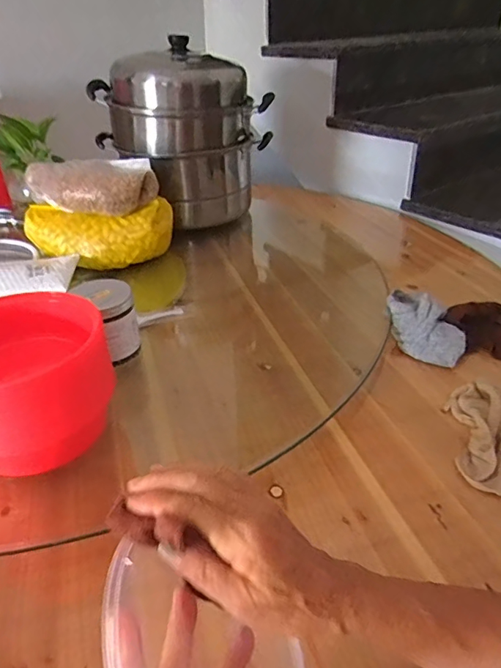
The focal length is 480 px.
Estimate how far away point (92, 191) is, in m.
0.82
